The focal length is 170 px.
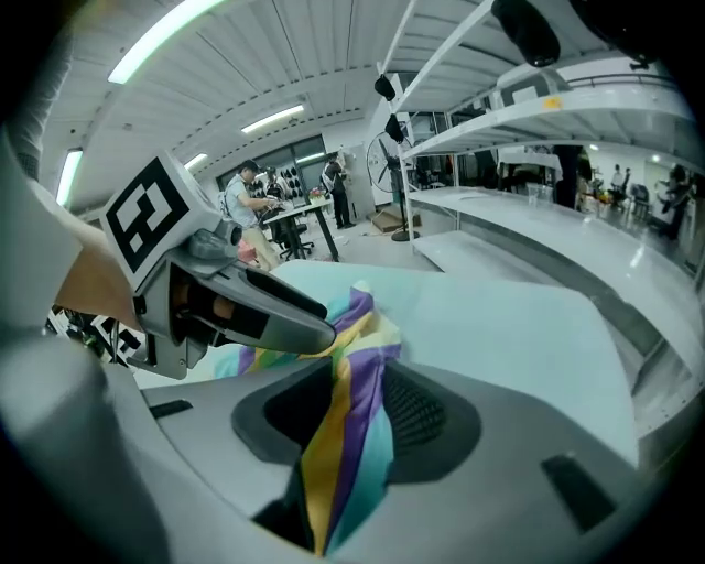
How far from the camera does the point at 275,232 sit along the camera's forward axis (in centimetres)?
240.5

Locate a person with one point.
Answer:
(246, 199)

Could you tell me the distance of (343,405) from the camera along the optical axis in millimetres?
97

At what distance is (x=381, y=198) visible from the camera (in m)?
4.02

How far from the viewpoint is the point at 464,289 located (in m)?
0.20

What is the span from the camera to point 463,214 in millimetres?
1557

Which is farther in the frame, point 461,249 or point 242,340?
point 461,249

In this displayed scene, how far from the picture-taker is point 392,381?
9.4 centimetres

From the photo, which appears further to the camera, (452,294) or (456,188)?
(456,188)

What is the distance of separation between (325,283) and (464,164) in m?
6.12

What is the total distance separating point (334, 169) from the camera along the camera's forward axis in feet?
10.12

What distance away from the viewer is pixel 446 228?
1922 mm

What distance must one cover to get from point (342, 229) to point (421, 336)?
360.0 cm

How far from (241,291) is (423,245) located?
164.3 cm

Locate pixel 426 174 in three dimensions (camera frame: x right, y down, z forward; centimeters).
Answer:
(201.8, -290.4, 402.3)

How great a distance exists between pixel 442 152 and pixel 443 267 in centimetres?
103.0

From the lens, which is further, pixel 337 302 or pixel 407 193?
pixel 407 193

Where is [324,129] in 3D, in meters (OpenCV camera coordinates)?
(-0.780, -3.792, 3.373)
